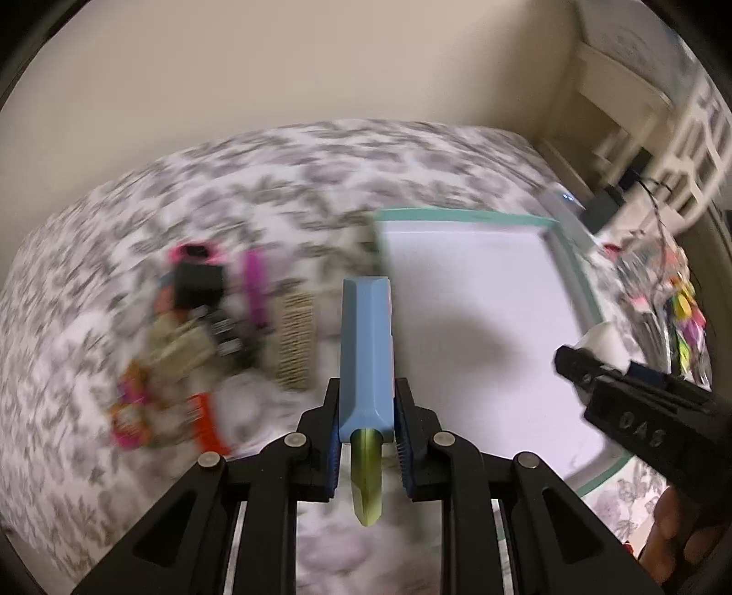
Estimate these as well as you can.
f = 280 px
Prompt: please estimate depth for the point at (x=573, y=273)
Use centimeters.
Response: 25.9 cm

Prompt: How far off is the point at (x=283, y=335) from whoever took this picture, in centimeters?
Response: 22.6 cm

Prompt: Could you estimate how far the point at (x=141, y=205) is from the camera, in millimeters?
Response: 291 mm

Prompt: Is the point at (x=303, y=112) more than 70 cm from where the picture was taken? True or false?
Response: false

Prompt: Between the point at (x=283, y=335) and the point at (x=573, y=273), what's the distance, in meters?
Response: 0.318 m

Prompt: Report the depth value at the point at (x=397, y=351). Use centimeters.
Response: 22.4 cm

